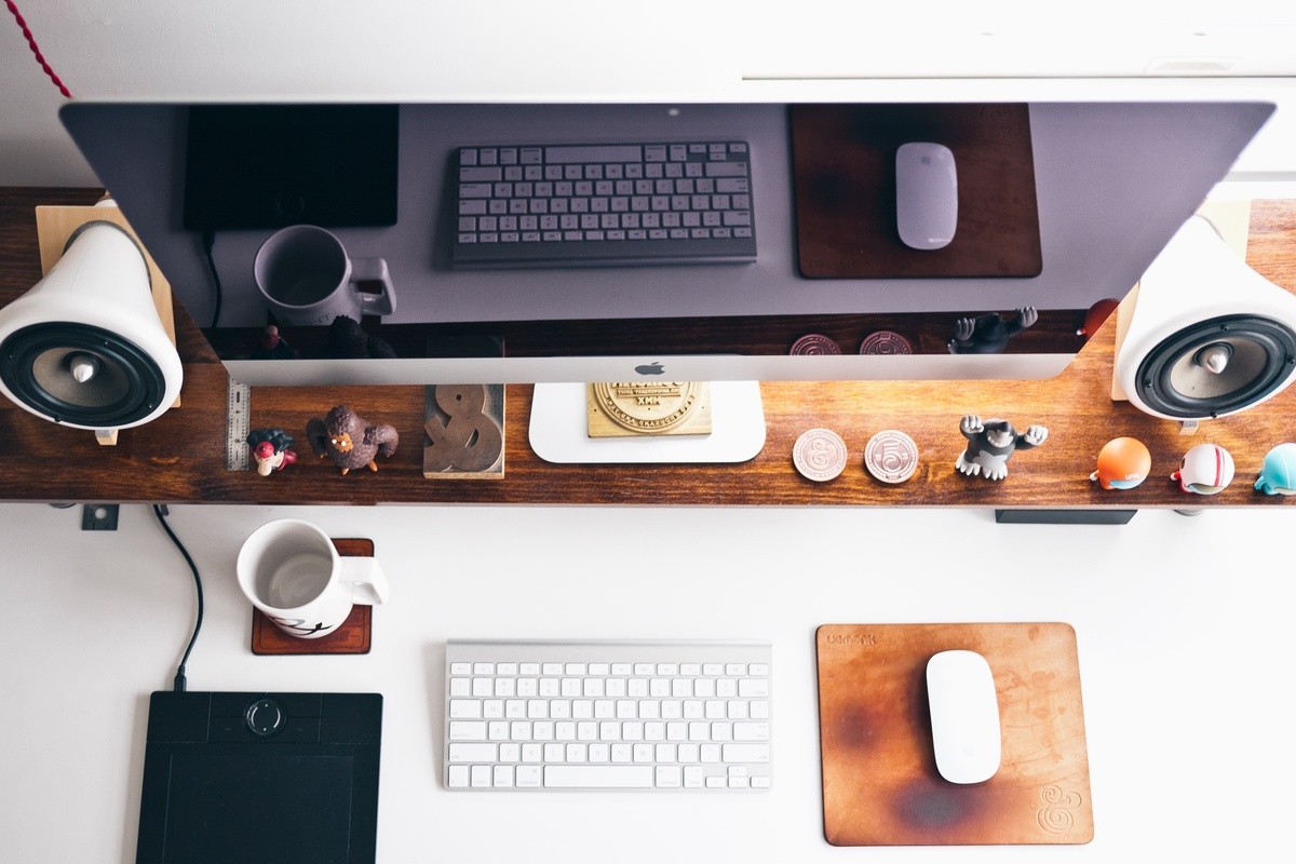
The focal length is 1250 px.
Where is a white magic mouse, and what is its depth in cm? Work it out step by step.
Position in the image: (963, 716)
Opposite edges: (955, 650), (972, 781)
Size in pixels = √((972 − 955)² + (781 − 650)²) = 132 px
Physical size ≈ 10.8 cm
Distance = focal length × physical size ÷ size in pixels = 1250 × 10.8 ÷ 132 = 102.3 cm
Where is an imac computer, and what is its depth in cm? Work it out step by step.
Position in the image: (669, 309)
Opposite edges: (134, 227), (1186, 218)
Size in pixels = √((1186 − 134)² + (227 − 218)²) = 1052 px
Physical size ≈ 68.4 cm
Distance = focal length × physical size ÷ size in pixels = 1250 × 68.4 ÷ 1052 = 81.3 cm
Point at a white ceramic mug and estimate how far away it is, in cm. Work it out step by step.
Position in the image: (305, 578)
Opposite edges: (239, 554), (385, 602)
Size in pixels = √((385 − 239)² + (602 − 554)²) = 154 px
Physical size ≈ 12.7 cm
Distance = focal length × physical size ÷ size in pixels = 1250 × 12.7 ÷ 154 = 103.1 cm
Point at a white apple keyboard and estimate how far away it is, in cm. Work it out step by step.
Position in the image: (608, 715)
Opposite edges: (447, 715), (771, 715)
Size in pixels = 771 − 447 = 324 px
Physical size ≈ 27.1 cm
Distance = focal length × physical size ÷ size in pixels = 1250 × 27.1 ÷ 324 = 104.6 cm
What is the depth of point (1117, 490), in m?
0.989
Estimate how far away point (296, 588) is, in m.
1.057
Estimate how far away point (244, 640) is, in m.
1.056
